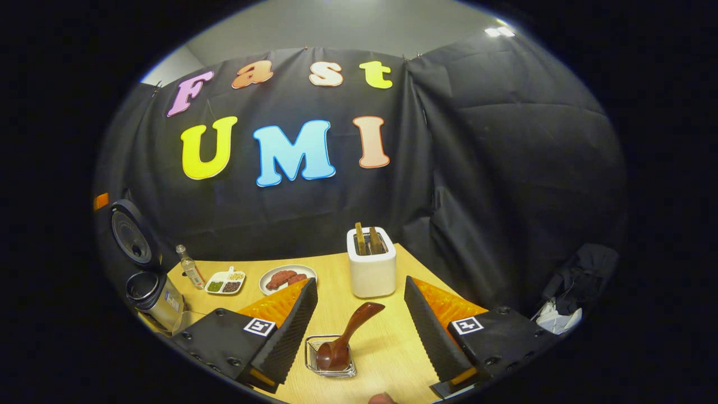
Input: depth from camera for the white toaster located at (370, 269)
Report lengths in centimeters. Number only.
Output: 41.6
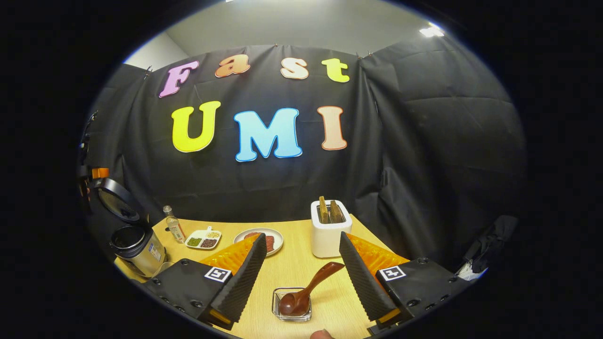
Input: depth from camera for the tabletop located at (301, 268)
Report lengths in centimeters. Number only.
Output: 39.8
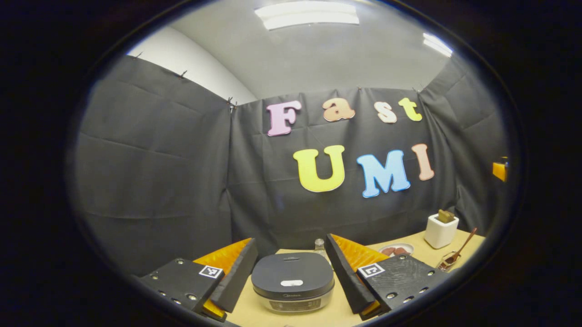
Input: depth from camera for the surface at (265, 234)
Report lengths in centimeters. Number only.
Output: 93.3
